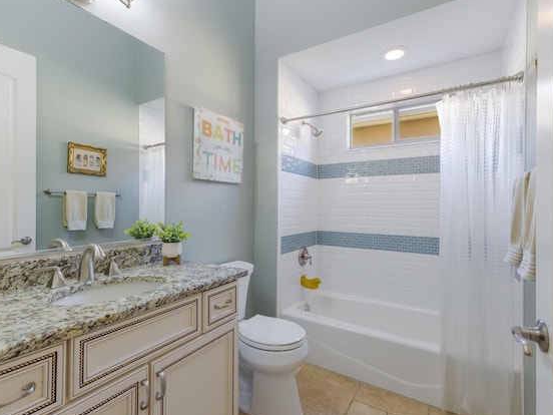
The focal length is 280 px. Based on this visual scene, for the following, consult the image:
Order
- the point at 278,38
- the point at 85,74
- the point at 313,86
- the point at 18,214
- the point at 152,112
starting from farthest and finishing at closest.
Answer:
1. the point at 313,86
2. the point at 278,38
3. the point at 152,112
4. the point at 85,74
5. the point at 18,214

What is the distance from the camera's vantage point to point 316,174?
2.93 metres

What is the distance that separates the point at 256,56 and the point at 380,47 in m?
0.98

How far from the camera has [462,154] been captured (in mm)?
1776

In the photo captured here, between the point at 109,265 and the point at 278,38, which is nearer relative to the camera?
the point at 109,265

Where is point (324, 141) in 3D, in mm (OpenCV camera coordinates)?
(492, -674, 2917)

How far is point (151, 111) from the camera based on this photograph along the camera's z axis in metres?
1.59

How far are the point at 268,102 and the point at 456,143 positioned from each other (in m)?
1.39

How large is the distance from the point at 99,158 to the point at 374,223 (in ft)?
7.29

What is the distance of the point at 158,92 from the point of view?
1.63 m

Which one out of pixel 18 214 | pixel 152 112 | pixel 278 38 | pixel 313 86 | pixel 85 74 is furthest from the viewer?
pixel 313 86

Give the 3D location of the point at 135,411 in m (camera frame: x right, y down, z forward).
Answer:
(-0.45, 0.66, 0.91)

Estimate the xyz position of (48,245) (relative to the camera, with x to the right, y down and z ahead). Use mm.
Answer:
(-962, 159, 1190)

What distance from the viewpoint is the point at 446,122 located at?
186 cm

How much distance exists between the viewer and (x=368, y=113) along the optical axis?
275 cm

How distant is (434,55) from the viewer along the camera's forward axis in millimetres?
2223

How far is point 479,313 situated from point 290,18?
243 cm

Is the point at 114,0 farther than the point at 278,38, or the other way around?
the point at 278,38

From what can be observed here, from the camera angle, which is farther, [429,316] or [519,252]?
[429,316]

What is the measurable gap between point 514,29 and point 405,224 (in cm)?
148

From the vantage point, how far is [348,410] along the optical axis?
1721 mm

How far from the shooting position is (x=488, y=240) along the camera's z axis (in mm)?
1661

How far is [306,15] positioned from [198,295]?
7.06 ft
